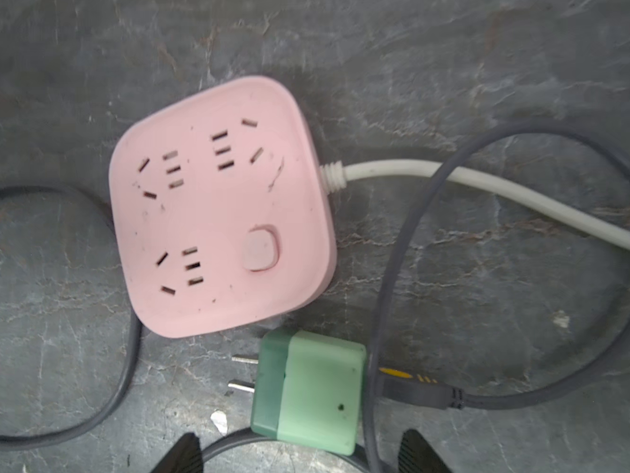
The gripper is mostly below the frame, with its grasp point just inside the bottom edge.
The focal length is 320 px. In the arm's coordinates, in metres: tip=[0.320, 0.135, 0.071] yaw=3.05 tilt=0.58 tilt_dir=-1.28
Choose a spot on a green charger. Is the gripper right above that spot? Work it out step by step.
Green charger: at (307, 396)
Spot straight below the gripper: (316, 414)
Error right in the picture ~ -0.004 m
Error up in the picture ~ 0.007 m
Picture right, in the arm's axes = (cos(yaw), sin(yaw)) = (cos(3.05), sin(3.05)) = (-0.996, 0.091)
Picture up, in the arm's axes = (-sin(yaw), cos(yaw)) = (-0.091, -0.996)
Move = error right * picture right + error up * picture up = -0.004 * (-0.996, 0.091) + 0.007 * (-0.091, -0.996) = (0.003, -0.007) m
New position = tip + move = (0.320, 0.135) + (0.003, -0.007) = (0.323, 0.128) m
Distance to move = sqrt(0.003**2 + (-0.007)**2) = 0.008 m
Lined up (within 0.02 m)? 0.008 < 0.02, so yes
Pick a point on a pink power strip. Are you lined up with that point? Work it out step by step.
Pink power strip: at (221, 206)
Spot straight below the gripper: (316, 414)
Error right in the picture ~ -0.039 m
Error up in the picture ~ 0.079 m
Picture right, in the arm's axes = (cos(yaw), sin(yaw)) = (cos(3.05), sin(3.05)) = (-0.996, 0.091)
Picture up, in the arm's axes = (-sin(yaw), cos(yaw)) = (-0.091, -0.996)
Move = error right * picture right + error up * picture up = -0.039 * (-0.996, 0.091) + 0.079 * (-0.091, -0.996) = (0.032, -0.082) m
New position = tip + move = (0.320, 0.135) + (0.032, -0.082) = (0.352, 0.053) m
Distance to move = sqrt(0.032**2 + (-0.082)**2) = 0.088 m
Lined up (within 0.02 m)? 0.088 >= 0.02, so no
